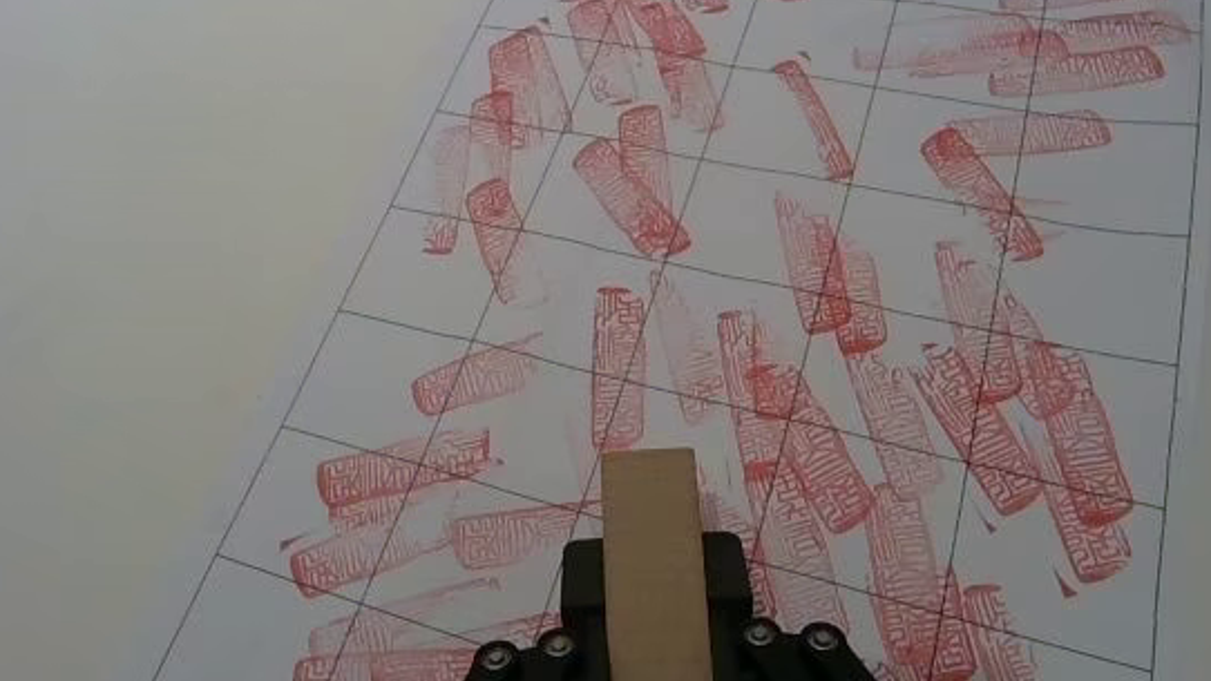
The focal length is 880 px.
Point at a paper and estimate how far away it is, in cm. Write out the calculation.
Location: (803, 179)
Edges: (322, 315), (1189, 383)
Span in pixels = √((1189 − 322)² + (383 − 315)²) = 870 px
True span ≈ 20.3 cm
Distance = focal length × true span ÷ span in pixels = 880 × 20.3 ÷ 870 = 20.5 cm
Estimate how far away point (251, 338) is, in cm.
22.5
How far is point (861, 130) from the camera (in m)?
0.226
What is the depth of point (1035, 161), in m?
0.216
